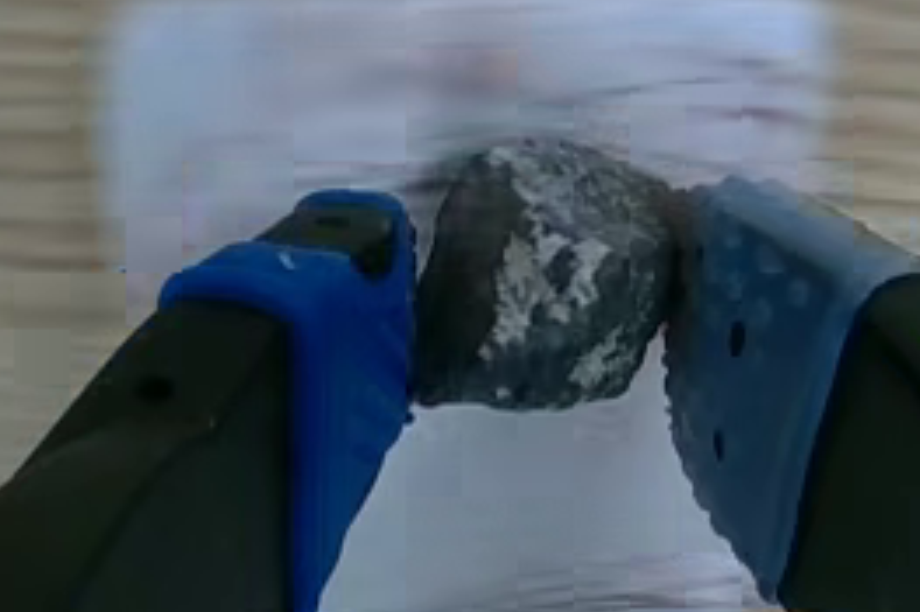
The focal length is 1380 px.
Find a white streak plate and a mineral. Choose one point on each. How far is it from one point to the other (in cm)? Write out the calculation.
White streak plate: at (687, 78), depth ~ 11.6 cm
Mineral: at (543, 274), depth ~ 12.3 cm
Gap across the image ~ 2.0 cm
Depth gap = 12.3 - 11.6 = 0.7 cm
Straight-line distance = sqrt(gap across the image**2 + depth gap**2) = sqrt(2.0**2 + 0.7**2) = 2.1 cm
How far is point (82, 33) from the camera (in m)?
0.13
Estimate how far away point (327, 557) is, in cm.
12.1
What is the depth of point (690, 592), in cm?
14.1
